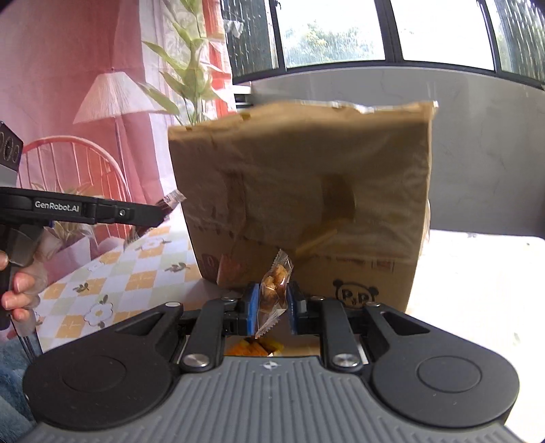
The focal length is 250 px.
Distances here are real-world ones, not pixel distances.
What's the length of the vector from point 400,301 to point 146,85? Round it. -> 74 centimetres.
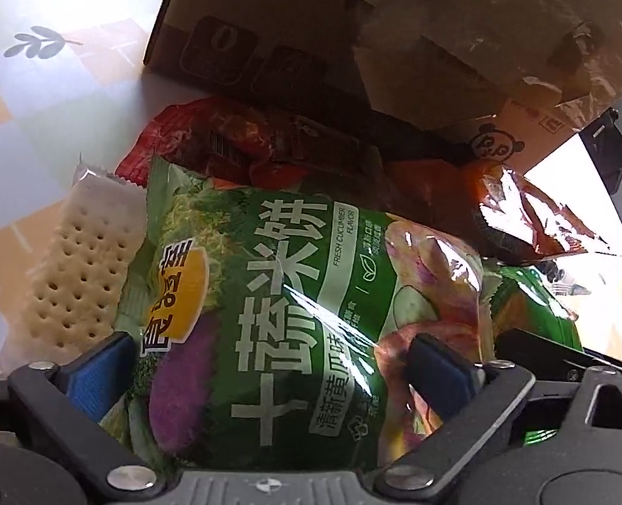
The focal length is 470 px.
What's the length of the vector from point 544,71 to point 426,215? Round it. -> 12 centimetres.
